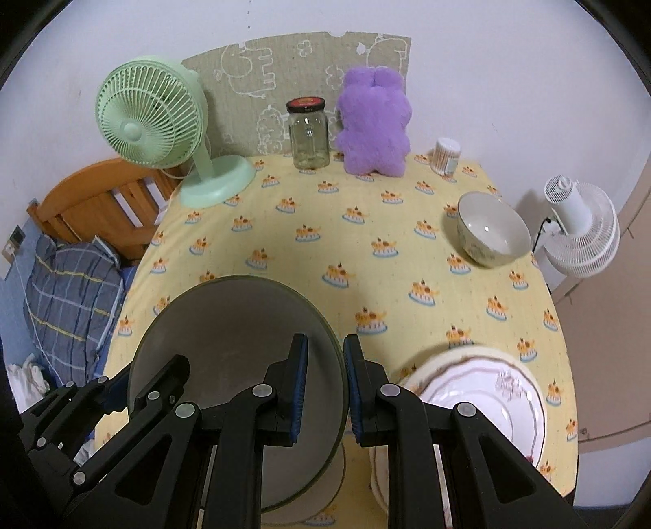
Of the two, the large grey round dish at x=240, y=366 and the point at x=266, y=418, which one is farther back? The large grey round dish at x=240, y=366.
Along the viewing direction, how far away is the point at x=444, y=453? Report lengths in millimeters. Somewhere near 61 mm.
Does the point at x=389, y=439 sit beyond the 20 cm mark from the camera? no
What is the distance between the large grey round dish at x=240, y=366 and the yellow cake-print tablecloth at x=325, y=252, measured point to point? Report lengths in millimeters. That's roughly 224 mm.
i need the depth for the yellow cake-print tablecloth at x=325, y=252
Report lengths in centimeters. The depth is 35.1 cm.
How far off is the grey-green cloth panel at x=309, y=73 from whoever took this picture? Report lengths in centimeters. 36.4 cm from the camera.
